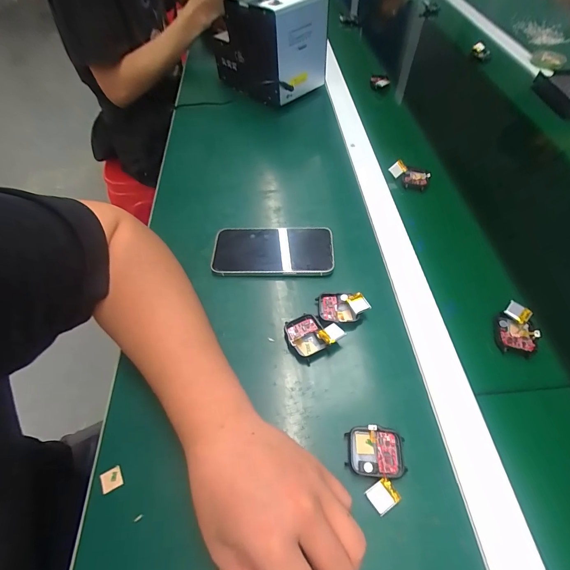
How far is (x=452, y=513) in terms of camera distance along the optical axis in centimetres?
24.7

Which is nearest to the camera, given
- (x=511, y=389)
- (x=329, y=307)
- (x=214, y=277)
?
(x=329, y=307)

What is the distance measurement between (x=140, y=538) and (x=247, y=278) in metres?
0.253

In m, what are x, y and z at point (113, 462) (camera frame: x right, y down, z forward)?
(-0.145, 0.150, 0.276)

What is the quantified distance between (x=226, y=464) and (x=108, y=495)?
12.8 cm

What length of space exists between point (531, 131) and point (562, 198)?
49.6cm

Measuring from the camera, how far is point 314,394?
1.000 feet

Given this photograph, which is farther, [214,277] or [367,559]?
[214,277]

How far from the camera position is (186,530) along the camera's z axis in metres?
0.250

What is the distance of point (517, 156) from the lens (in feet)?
4.008

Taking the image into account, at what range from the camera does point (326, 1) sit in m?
0.521

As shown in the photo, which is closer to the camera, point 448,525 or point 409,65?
point 448,525

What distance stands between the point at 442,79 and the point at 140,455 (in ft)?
4.802

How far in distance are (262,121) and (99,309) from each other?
1.577 feet

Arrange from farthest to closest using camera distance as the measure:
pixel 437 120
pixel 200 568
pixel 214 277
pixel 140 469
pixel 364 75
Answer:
pixel 437 120, pixel 364 75, pixel 214 277, pixel 140 469, pixel 200 568

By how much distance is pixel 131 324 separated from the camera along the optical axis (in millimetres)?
287

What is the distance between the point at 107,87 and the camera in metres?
0.735

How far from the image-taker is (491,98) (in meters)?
1.088

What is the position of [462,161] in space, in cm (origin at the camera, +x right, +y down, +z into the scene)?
(70.8, -49.2, 130.3)

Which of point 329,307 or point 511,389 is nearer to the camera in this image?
point 329,307

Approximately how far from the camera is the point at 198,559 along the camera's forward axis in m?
0.240

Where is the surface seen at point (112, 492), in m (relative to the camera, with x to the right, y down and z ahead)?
(-0.140, 0.168, 0.265)

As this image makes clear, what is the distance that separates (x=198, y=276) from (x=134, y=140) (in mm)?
644
